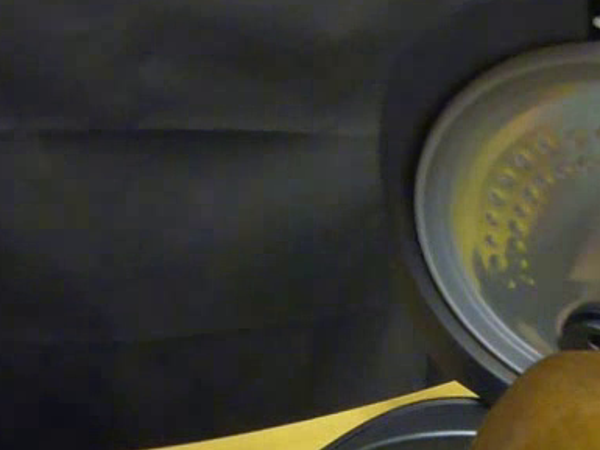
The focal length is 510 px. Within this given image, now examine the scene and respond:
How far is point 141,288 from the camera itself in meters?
0.97

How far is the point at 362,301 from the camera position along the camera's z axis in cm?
116.1

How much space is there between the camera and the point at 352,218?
1.10 m

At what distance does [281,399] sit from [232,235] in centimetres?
48.9

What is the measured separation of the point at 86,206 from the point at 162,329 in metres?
0.33

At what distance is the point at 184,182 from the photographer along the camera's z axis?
0.96 metres

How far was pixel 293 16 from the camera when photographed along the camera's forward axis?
90.8 cm

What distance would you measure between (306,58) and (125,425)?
960 millimetres

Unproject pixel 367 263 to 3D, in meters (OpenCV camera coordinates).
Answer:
(0.153, 0.101, 1.133)

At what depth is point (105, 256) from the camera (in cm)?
92.0

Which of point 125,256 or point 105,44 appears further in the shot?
point 125,256

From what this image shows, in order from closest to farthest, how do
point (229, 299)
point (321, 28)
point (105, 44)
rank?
point (105, 44) < point (321, 28) < point (229, 299)

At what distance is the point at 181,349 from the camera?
1.04 meters

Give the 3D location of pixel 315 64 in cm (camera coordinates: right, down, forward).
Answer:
(1.1, -36.3, 97.0)

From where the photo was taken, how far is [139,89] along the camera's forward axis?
86.4 cm

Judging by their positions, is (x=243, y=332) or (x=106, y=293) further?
(x=243, y=332)

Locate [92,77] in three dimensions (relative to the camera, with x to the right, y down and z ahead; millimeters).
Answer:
(-404, -294, 816)

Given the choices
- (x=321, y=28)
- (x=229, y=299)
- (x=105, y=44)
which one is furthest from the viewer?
(x=229, y=299)

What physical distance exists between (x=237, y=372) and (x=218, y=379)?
0.05 metres

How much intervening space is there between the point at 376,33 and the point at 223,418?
102.7 centimetres

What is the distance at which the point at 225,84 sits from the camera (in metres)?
0.93

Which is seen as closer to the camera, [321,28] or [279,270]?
[321,28]

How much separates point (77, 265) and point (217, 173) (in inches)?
13.63
